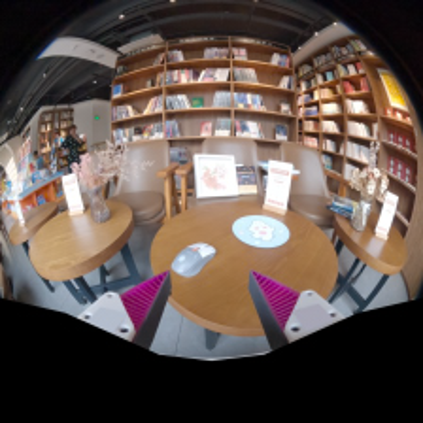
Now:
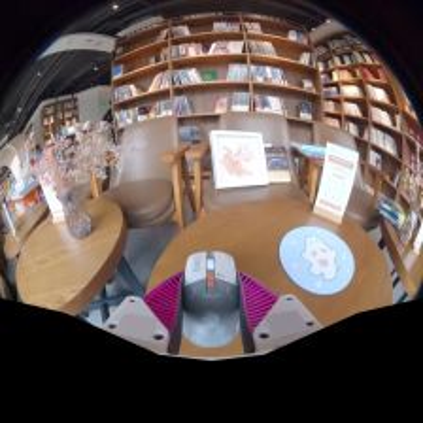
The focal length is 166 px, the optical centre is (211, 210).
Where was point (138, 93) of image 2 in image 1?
[134, 114]
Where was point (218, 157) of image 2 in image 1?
[199, 174]
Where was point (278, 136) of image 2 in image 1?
[248, 157]
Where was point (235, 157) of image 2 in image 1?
[212, 175]
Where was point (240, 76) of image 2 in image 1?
[224, 103]
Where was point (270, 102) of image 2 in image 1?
[249, 127]
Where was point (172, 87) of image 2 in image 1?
[165, 112]
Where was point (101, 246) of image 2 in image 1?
[117, 225]
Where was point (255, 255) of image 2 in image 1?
[217, 228]
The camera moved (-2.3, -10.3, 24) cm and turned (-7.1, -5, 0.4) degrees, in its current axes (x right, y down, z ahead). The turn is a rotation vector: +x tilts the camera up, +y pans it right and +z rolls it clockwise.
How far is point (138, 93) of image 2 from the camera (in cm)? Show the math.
Same point in image 1: (134, 114)
Lens distortion: too large to triangulate
Estimated depth ≈ 149.6 cm
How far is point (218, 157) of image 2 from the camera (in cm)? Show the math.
Same point in image 1: (199, 174)
Lens distortion: small
Without the rotation = (199, 174) rotated by (7.1, 5, -0.4) degrees = (213, 152)
Parallax in x = 213 − 218 = -5 px, too small to triangulate
Estimated depth ≈ 77.5 cm
